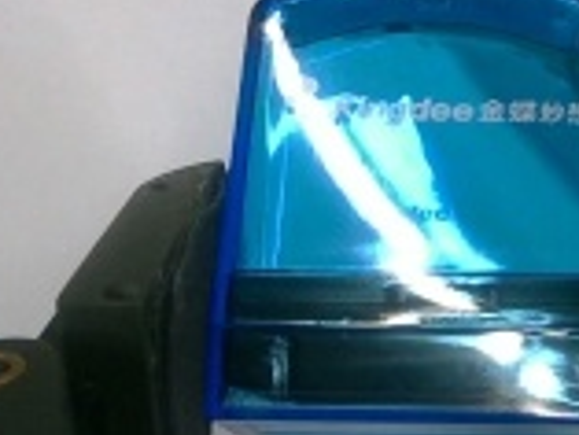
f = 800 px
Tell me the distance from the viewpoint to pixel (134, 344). Around 7.1 cm
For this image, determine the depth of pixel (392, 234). Around 8.6 cm
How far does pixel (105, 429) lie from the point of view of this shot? Around 7.3 cm
